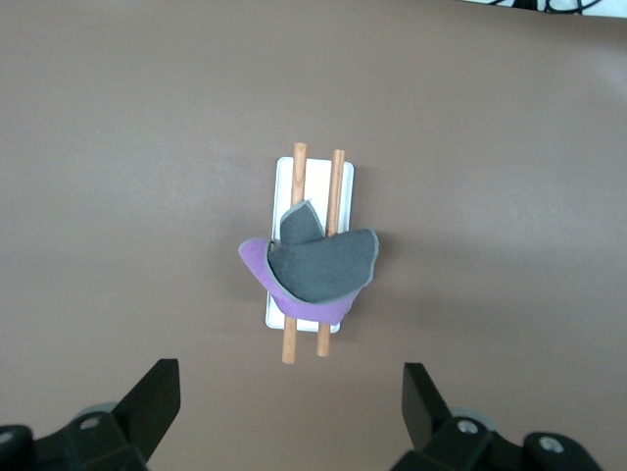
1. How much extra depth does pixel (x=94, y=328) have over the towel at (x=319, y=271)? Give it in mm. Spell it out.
One hundred thirty-six millimetres
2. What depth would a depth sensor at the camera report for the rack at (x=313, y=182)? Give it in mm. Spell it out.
Five hundred thirty-one millimetres
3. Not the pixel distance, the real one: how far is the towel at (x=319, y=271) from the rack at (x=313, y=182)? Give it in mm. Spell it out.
One hundred sixty-five millimetres
